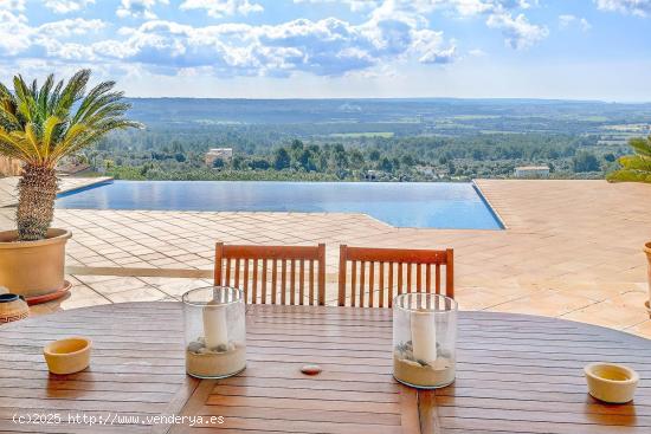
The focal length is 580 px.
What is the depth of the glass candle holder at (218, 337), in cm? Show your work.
Edge pixels: (213, 285), (213, 378)
Physical span ≈ 20.8 cm
Span in the image = 378 - 285 = 93 px
Depth = focal length * physical span / span in the image = 580 * 20.8 / 93 = 129.7 cm
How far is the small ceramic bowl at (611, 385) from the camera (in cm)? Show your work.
Edge pixels: (585, 380), (639, 380)
Physical span ≈ 10.9 cm
Span in the image = 639 - 585 = 54 px
Depth = focal length * physical span / span in the image = 580 * 10.9 / 54 = 117.1 cm
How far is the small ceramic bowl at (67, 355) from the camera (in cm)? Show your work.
Edge pixels: (43, 354), (91, 354)
Physical span ≈ 10.8 cm
Span in the image = 91 - 43 = 48 px
Depth = focal length * physical span / span in the image = 580 * 10.8 / 48 = 130.5 cm
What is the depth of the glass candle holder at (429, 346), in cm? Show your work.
Edge pixels: (424, 292), (424, 388)
Physical span ≈ 20.6 cm
Span in the image = 388 - 292 = 96 px
Depth = focal length * physical span / span in the image = 580 * 20.6 / 96 = 124.5 cm
